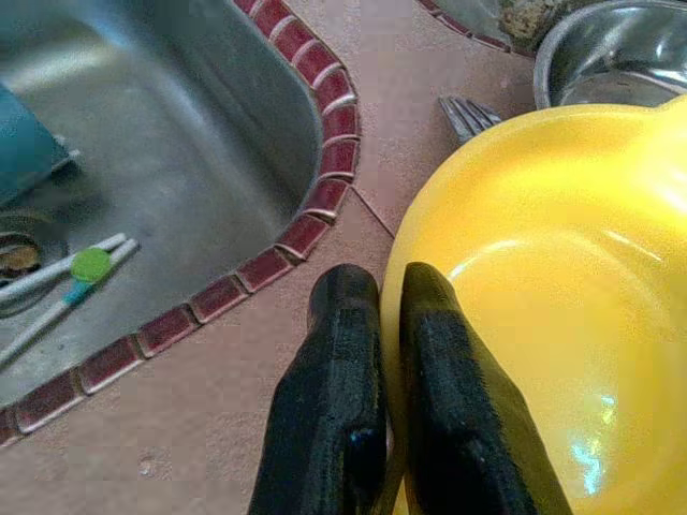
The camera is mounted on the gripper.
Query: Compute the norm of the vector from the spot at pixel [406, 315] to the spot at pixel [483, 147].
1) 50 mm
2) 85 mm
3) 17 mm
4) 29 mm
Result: 1)
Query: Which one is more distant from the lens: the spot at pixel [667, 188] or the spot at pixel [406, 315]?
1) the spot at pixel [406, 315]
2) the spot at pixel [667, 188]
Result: 2)
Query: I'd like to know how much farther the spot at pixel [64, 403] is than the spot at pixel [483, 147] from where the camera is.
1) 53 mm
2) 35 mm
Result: 2)
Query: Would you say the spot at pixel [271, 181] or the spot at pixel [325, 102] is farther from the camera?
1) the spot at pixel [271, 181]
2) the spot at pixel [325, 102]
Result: 1)
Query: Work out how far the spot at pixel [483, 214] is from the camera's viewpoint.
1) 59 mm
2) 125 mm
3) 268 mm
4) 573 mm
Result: 2)
